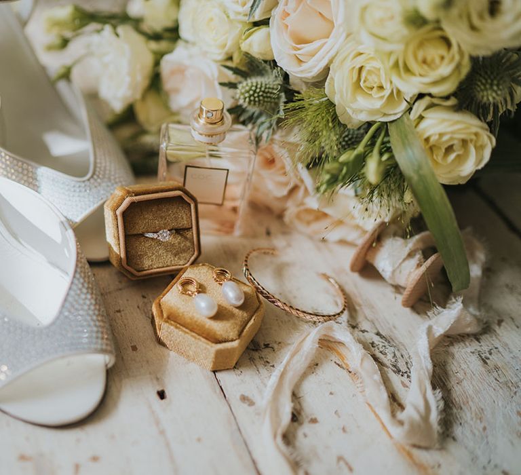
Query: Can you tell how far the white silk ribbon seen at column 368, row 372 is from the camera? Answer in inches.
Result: 18.9 inches.
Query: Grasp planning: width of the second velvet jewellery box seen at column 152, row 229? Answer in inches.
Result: That'd be about 2.5 inches.
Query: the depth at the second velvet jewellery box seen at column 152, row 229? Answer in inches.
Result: 19.9 inches.
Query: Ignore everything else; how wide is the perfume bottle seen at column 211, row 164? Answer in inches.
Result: I'd estimate 2.7 inches.
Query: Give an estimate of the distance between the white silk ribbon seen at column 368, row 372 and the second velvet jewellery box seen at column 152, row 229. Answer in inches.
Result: 6.4 inches
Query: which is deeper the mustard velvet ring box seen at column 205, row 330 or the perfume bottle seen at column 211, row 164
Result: The perfume bottle is further.
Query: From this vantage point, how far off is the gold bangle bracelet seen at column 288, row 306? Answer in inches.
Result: It's roughly 19.8 inches from the lens.
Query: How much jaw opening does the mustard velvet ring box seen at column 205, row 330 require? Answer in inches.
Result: Maybe 2.3 inches.
